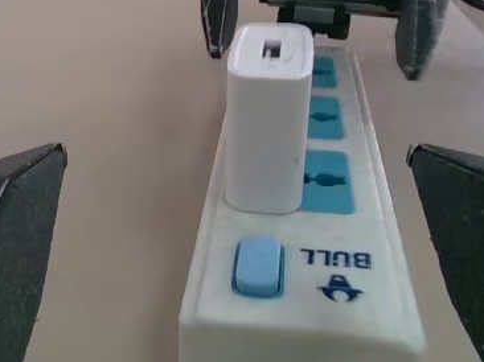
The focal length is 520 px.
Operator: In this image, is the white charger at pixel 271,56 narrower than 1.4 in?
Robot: Yes.
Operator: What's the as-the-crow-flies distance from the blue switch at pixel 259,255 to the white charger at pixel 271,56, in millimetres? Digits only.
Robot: 58
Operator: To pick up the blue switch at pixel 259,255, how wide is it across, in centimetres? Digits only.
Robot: 1.3
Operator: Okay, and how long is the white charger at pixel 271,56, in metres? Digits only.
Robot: 0.060
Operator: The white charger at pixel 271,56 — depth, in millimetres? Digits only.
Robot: 154
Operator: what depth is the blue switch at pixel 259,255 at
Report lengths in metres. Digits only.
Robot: 0.142
